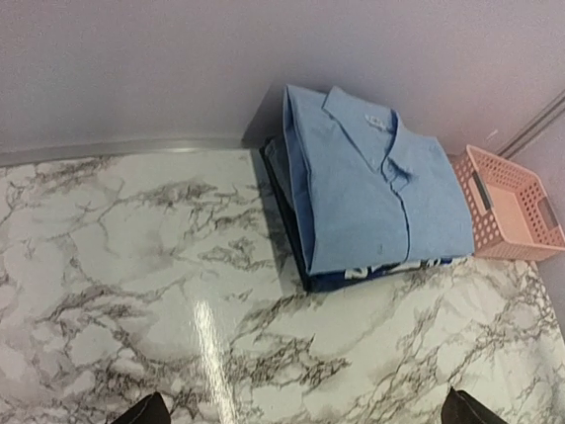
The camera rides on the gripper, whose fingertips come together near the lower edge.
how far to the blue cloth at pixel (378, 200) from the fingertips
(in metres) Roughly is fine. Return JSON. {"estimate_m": 0.31}
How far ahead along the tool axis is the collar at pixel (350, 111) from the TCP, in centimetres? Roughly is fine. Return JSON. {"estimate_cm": 37}
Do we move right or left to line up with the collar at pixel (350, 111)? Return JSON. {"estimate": "right"}
